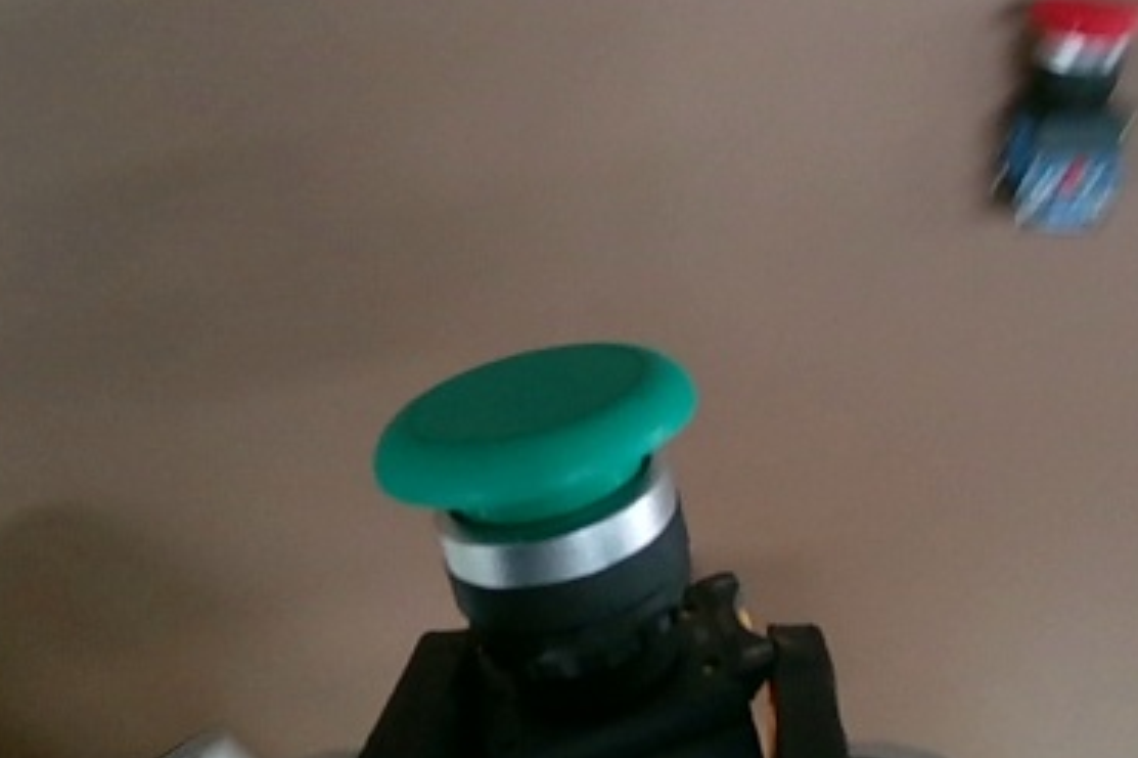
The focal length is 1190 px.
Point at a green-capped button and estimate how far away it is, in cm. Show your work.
Pixel: (522, 437)
Opposite edges: (379, 476), (695, 398)
Size in the image = sqrt((695 - 379)^2 + (476 - 398)^2) = 325 px
True size: about 3.8 cm
Depth = focal length * true size / size in the image = 1190 * 3.8 / 325 = 13.9 cm
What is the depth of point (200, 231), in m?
0.41
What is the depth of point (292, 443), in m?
0.44
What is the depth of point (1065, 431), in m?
0.48
